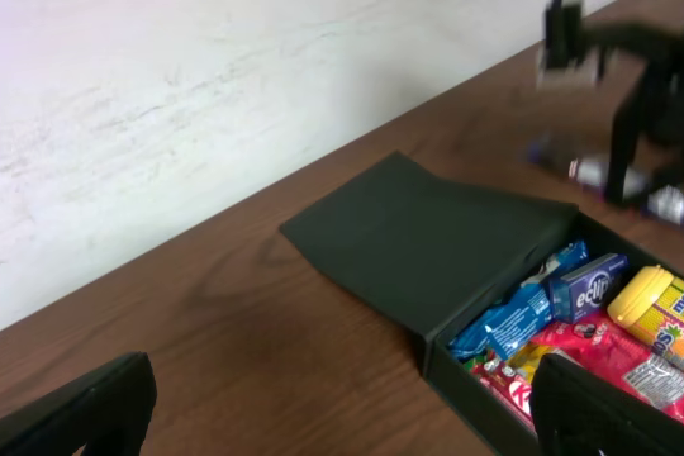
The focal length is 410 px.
If the image were rotated 180 degrees, which side of the blue packet at (508, 323) would the lid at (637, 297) be on, right or left?
left

Poking the lid so it drifts away from the blue packet at (508, 323): left or right side, as the camera sees it?
left

